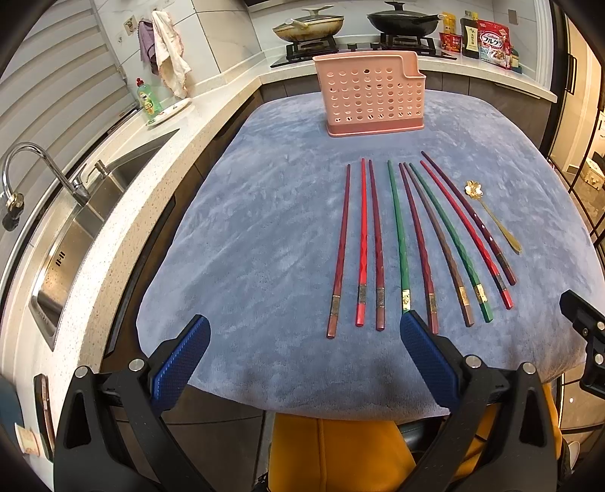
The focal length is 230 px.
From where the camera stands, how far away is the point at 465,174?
27.1cm

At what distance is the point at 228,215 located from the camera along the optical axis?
315 mm

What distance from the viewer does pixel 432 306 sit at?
185mm

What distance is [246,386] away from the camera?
0.184 meters

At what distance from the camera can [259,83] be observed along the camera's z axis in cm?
68.2

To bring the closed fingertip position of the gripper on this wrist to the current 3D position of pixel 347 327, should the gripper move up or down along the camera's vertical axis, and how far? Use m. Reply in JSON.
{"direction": "down", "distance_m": 0.038}

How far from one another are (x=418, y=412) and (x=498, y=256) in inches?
7.27

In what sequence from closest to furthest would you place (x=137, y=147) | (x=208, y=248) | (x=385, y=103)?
(x=208, y=248), (x=385, y=103), (x=137, y=147)

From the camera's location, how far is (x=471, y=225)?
0.222 metres

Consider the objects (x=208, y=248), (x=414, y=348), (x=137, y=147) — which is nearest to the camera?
(x=414, y=348)

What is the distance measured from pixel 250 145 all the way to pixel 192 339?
16.51 inches

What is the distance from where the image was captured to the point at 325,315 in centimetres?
20.9

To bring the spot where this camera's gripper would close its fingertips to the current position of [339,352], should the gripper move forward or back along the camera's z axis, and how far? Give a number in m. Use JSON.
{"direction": "forward", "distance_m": 0.056}

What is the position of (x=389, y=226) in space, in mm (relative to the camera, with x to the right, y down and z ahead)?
(97, -22, 249)

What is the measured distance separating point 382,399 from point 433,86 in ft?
3.087

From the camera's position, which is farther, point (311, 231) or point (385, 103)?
point (385, 103)

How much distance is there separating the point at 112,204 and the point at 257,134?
553 millimetres

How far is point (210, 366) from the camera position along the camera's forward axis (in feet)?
0.652

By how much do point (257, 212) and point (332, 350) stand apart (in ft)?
0.653

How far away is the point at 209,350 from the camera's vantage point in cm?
20.8

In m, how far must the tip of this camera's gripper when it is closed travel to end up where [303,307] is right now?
0.090

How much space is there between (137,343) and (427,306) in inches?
15.06

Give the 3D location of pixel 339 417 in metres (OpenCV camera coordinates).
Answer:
(0.031, 0.147, 0.159)

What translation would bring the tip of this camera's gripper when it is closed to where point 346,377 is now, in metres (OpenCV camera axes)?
(0.037, 0.076, 0.042)

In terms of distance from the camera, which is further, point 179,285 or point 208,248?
point 208,248

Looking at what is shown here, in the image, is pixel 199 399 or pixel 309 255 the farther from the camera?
pixel 199 399

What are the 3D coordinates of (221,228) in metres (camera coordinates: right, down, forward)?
(-0.112, -0.024, 0.303)
